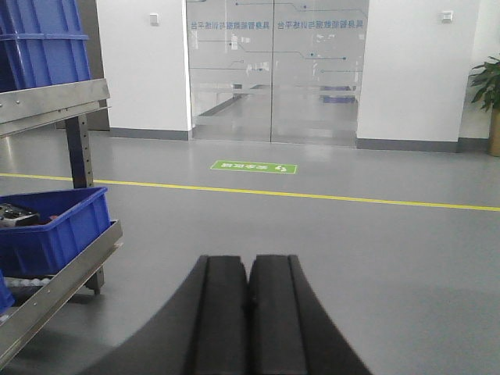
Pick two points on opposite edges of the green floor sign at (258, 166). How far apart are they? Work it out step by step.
Actual span ≈ 71.0 cm
Opposite edges: (213, 164), (296, 169)
Span in pixels = √((296 - 213)² + (169 - 164)²) = 83 px
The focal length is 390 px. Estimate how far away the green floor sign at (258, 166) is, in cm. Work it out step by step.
Distance from the camera = focal length · actual span / span in pixels = 390 · 71.0 / 83 = 333.6 cm
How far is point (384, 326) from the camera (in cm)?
143.1
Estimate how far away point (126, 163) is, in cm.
339.6
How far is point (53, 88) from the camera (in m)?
1.180
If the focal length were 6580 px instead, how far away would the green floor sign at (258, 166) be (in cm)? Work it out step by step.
Distance from the camera = focal length · actual span / span in pixels = 6580 · 71.0 / 83 = 5628.7 cm
